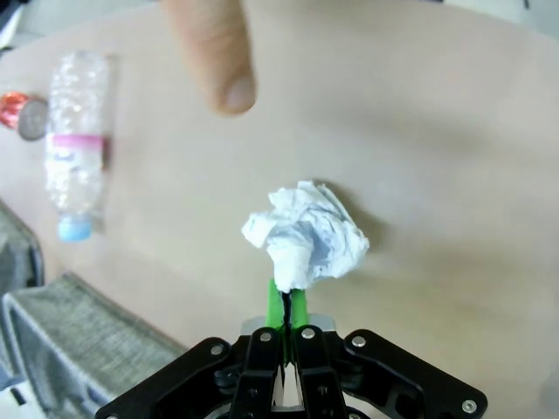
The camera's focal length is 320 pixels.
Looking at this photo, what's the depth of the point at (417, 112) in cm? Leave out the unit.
15.2
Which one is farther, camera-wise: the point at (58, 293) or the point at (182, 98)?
point at (58, 293)
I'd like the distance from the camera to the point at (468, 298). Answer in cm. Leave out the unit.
15.1
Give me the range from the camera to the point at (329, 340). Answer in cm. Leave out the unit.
10.7
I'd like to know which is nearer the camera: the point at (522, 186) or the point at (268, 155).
point at (522, 186)
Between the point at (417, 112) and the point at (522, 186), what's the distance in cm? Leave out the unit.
7.0
